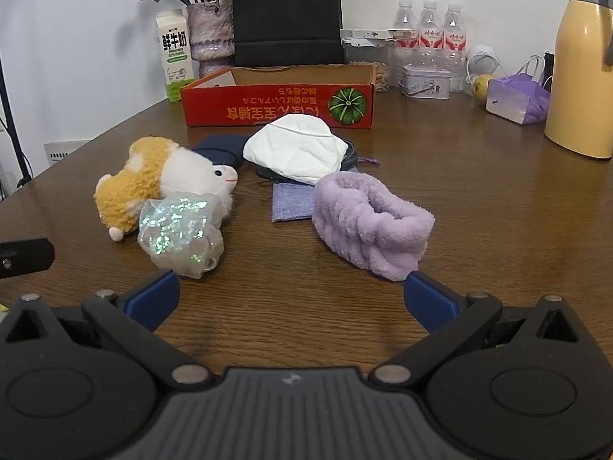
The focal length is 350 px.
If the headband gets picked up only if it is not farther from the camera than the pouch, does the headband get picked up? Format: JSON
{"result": "yes"}
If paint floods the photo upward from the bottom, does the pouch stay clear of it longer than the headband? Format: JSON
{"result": "yes"}
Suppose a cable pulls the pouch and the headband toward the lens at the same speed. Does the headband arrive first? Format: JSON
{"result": "yes"}
